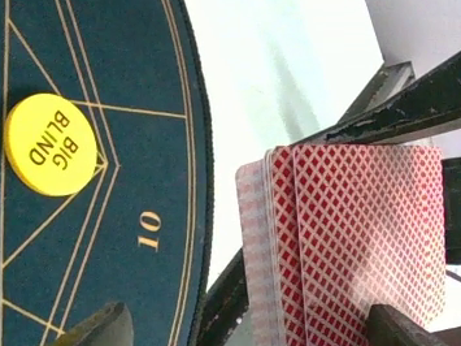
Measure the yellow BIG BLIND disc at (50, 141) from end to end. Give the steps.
Actual size: about 5.1 cm
Opposite edges: (50, 94), (50, 195)
Apparent size = 195 - 94 = 101 px
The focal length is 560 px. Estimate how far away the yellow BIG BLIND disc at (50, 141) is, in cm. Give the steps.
Depth = focal length * actual size / apparent size = 560 * 5.1 / 101 = 28.3 cm
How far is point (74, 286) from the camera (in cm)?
28.5
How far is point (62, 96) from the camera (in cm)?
28.8
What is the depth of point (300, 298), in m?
0.12
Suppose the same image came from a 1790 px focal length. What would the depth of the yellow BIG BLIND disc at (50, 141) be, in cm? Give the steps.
Depth = focal length * actual size / apparent size = 1790 * 5.1 / 101 = 90.4 cm
